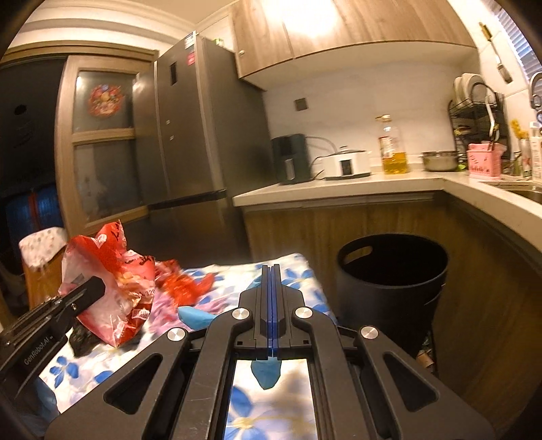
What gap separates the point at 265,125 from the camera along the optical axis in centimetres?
138.3

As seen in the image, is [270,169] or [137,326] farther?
[270,169]

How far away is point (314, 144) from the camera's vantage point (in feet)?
4.356

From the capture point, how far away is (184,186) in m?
1.033

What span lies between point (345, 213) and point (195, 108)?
2.803 feet

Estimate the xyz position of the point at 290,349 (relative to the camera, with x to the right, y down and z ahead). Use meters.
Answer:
(0.007, 0.046, 0.065)

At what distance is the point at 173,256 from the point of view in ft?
4.165

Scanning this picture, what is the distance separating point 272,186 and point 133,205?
1.001 m

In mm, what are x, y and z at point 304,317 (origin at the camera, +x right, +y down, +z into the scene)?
(13, 36, 73)

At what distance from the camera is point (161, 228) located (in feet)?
4.099

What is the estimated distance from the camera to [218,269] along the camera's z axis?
1.960ft

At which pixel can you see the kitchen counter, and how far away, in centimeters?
(339, 190), 81.6 centimeters

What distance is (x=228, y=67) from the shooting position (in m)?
1.001

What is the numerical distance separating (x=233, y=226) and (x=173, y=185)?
41.8 cm

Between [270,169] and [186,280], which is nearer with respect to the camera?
[186,280]

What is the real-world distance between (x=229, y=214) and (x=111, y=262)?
2.944 feet

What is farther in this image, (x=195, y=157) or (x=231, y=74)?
(x=231, y=74)

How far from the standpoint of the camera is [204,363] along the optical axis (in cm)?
5.1
